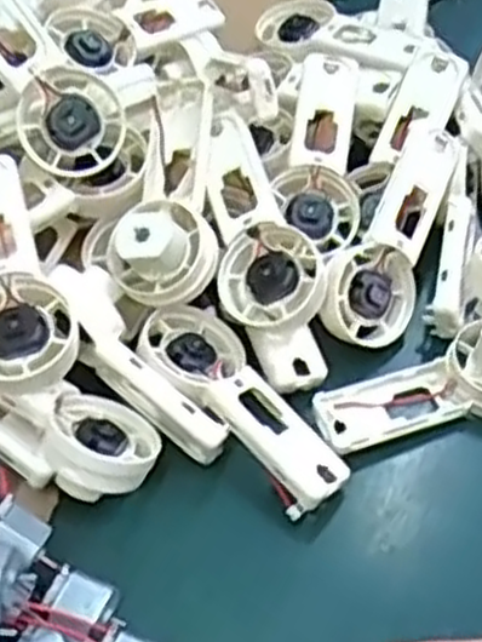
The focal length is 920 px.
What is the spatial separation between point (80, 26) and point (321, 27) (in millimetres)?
112

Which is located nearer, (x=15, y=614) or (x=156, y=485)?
(x=15, y=614)

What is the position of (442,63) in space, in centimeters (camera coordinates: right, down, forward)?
(8.6, -10.9, 39.2)

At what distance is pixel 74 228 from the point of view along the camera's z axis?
1.237ft

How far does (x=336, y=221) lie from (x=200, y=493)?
128mm

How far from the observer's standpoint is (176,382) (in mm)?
332

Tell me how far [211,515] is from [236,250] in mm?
100

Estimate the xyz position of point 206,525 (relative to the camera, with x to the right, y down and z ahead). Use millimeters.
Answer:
(-13, 75, 336)

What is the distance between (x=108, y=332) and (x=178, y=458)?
53 mm

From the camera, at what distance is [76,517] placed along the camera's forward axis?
33.4 centimetres

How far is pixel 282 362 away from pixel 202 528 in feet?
0.225

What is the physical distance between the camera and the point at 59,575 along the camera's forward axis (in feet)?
0.989

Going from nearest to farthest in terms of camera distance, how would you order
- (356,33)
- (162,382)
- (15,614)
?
(15,614) < (162,382) < (356,33)

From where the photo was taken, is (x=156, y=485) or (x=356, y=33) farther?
(x=356, y=33)

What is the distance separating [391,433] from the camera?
341mm

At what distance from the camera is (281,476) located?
321 millimetres

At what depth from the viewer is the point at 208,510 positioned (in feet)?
1.104

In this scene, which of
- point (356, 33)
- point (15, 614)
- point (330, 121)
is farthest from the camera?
point (356, 33)

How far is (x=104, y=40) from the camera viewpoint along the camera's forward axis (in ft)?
1.372

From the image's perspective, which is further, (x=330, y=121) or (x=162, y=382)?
(x=330, y=121)

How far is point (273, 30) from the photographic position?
0.461 meters

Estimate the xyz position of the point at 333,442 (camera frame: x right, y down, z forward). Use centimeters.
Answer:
(3.4, 4.5, 33.5)

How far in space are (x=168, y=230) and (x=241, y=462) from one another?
8.8cm
